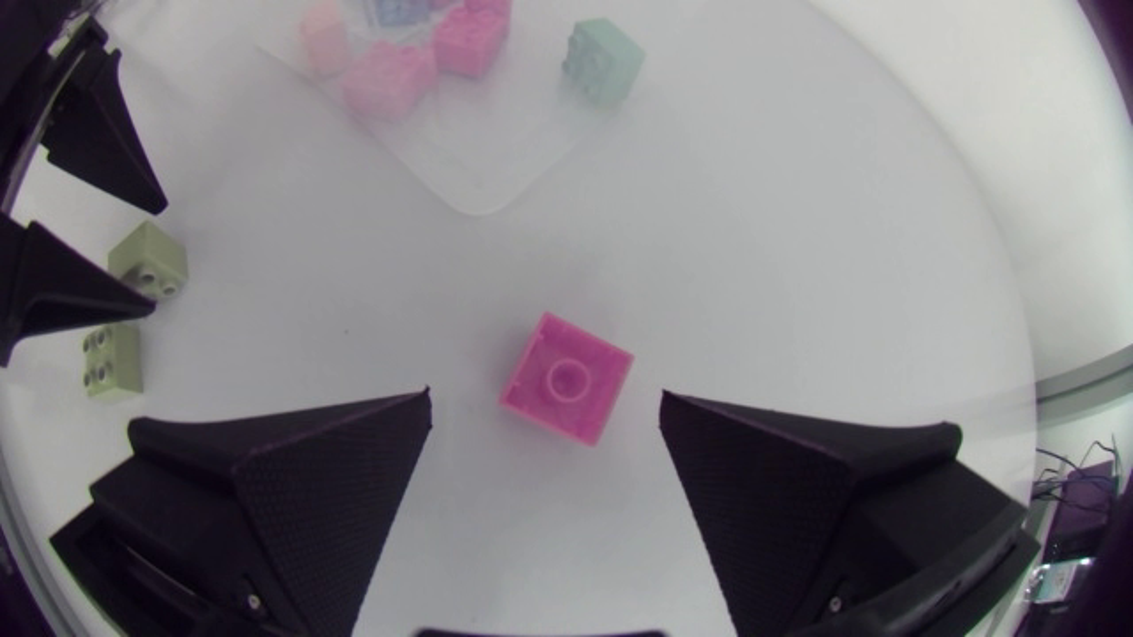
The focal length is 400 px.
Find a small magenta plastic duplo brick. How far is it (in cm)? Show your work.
Location: (569, 377)
Opposite edges: (545, 425), (590, 334)
Span in pixels = √((590 − 545)² + (425 − 334)²) = 102 px
Actual span ≈ 3.0 cm
Depth = focal length × actual span / span in pixels = 400 × 3.0 / 102 = 11.8 cm
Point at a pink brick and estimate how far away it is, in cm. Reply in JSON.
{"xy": [470, 34], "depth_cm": 15.6}
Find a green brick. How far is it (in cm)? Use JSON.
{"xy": [604, 61], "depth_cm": 15.4}
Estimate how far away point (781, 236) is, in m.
0.175
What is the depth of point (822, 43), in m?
0.271
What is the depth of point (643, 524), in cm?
12.6
